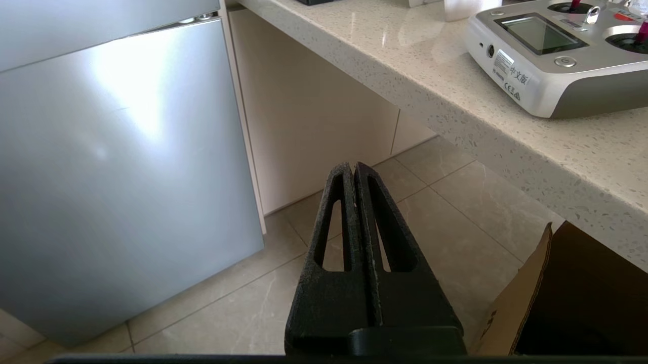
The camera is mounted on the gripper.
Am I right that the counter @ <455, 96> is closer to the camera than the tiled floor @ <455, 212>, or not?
yes
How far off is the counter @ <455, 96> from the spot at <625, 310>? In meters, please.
0.78m
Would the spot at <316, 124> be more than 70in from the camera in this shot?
no
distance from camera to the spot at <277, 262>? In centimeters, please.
109cm
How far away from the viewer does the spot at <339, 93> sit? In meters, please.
0.98m
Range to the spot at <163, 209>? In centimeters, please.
78cm
